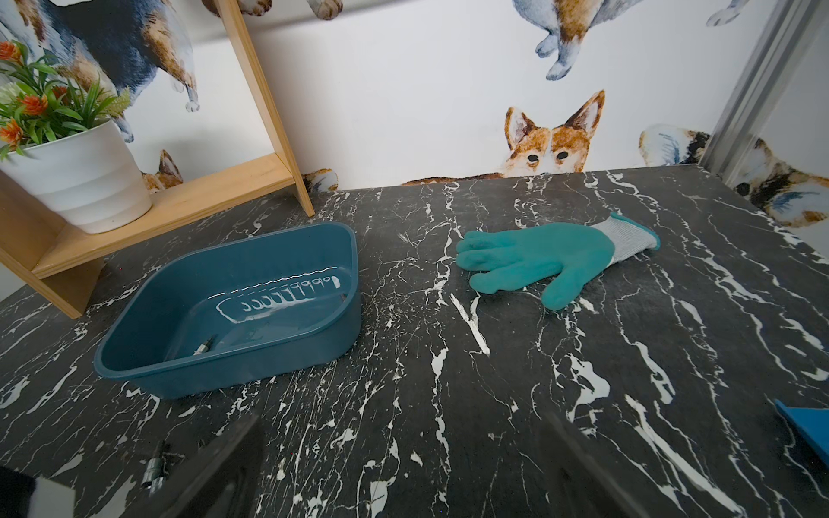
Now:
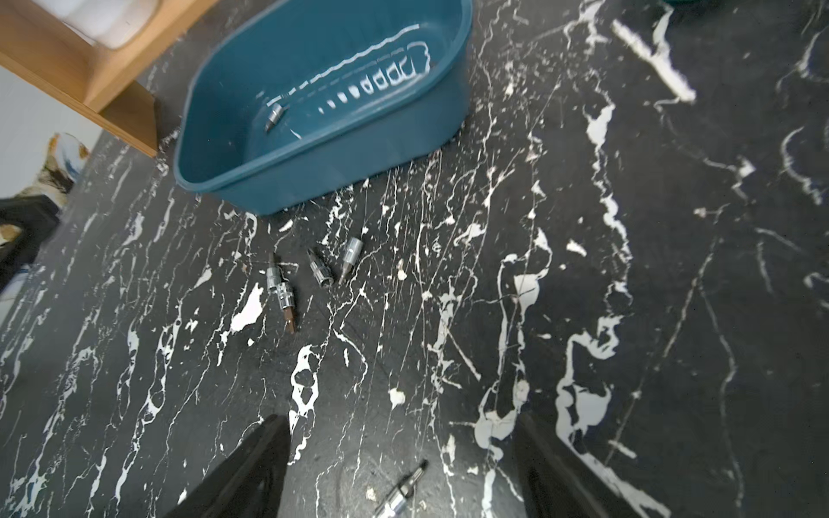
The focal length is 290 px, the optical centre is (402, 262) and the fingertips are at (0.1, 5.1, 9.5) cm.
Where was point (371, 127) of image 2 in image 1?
[282, 346]
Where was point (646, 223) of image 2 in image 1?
[461, 441]
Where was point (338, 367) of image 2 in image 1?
out of view
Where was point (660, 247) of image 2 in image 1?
[468, 462]
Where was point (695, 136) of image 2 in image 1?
[489, 379]
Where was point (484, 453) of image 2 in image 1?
out of view
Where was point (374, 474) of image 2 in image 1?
out of view
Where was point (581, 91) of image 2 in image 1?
[430, 335]
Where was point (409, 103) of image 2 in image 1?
[309, 335]
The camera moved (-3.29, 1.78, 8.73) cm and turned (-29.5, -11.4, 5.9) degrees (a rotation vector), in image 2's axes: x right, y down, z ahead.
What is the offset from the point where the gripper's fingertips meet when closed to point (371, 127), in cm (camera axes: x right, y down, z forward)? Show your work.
In image 1: (282, 346)
Lens distortion: small, but non-square pixels can throw off triangulation
Depth by eye ≈ 18.3 cm
Right of the camera ≈ -1.9 cm
Down from the camera ≈ -7.9 cm
From the fingertips = (right, down, depth) - fingertips = (-1.9, -7.9, 18.3) - (0.1, 5.1, 9.5) = (-2.0, -13.0, 8.8) cm
Between the fingers? no
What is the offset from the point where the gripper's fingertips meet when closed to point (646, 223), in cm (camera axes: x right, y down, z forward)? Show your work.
In image 1: (461, 441)
Lens distortion: small
Corrected for the turn = (461, 441) rotated by (29.5, 11.4, -5.9) degrees = (521, 269)
Shift in x = 521 - 646 = -125 px
Pixels from centre = 521 - 402 = 119 px
Depth = (focal length * move right - pixels from centre * move ahead) / shift = (290 * (-3.29) - 119 * 8.73) / (-125) = (-954.1 - 1038.87) / (-125) = -1992.97 / (-125) = 15.9 cm
Right of the camera ≈ 13.5 cm
Down from the camera ≈ -2.0 cm
From the fingertips = (right, down, depth) - fingertips = (13.5, -2.0, 15.9) - (0.1, 5.1, 9.5) = (13.4, -7.1, 6.4) cm
Between the fingers? no
